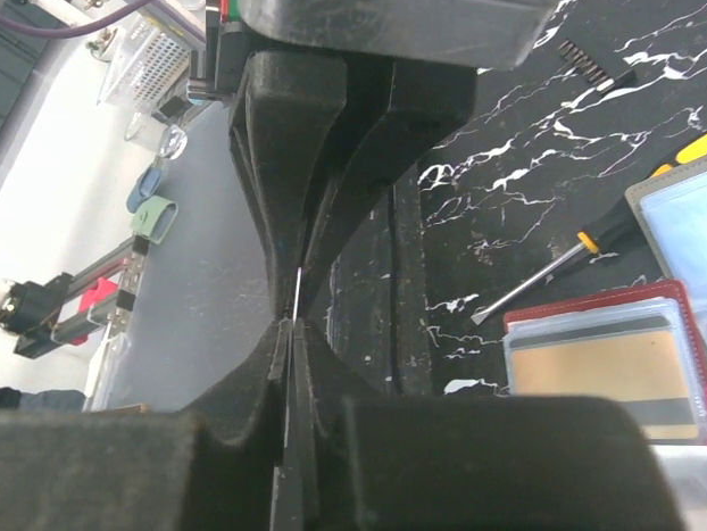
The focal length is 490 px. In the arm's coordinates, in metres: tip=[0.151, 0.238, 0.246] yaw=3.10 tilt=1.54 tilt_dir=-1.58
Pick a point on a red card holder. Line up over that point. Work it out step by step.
Red card holder: pixel (666, 289)
Going straight down, the gripper lands at: (548, 468)
Offset right in the picture ≈ 0.095 m
Offset up in the picture ≈ 0.075 m
Picture right, in the arm's axes = (cos(yaw), sin(yaw)) = (cos(3.10), sin(3.10)) = (-0.999, 0.042)
Picture up, in the arm's axes = (-sin(yaw), cos(yaw)) = (-0.042, -0.999)
Move = offset right × picture right + offset up × picture up = 0.095 × (-0.999, 0.042) + 0.075 × (-0.042, -0.999) = (-0.098, -0.071) m
Target = tip + move = (0.151, 0.238) + (-0.098, -0.071) = (0.053, 0.167) m
Distance to move = √((-0.098)² + (-0.071)²) = 0.121 m
Lined up before moving (within 0.02 m)? 0.121 ≥ 0.02, so no
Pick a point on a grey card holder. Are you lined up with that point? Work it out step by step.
Grey card holder: pixel (706, 206)
Going straight down, the gripper lands at: (548, 468)
Offset right in the picture ≈ 0.130 m
Offset up in the picture ≈ 0.103 m
Picture right, in the arm's axes = (cos(yaw), sin(yaw)) = (cos(3.10), sin(3.10)) = (-0.999, 0.042)
Picture up, in the arm's axes = (-sin(yaw), cos(yaw)) = (-0.042, -0.999)
Move = offset right × picture right + offset up × picture up = 0.130 × (-0.999, 0.042) + 0.103 × (-0.042, -0.999) = (-0.134, -0.097) m
Target = tip + move = (0.151, 0.238) + (-0.134, -0.097) = (0.017, 0.141) m
Distance to move = √((-0.134)² + (-0.097)²) = 0.165 m
Lined up (within 0.02 m)? 0.165 ≥ 0.02, so no
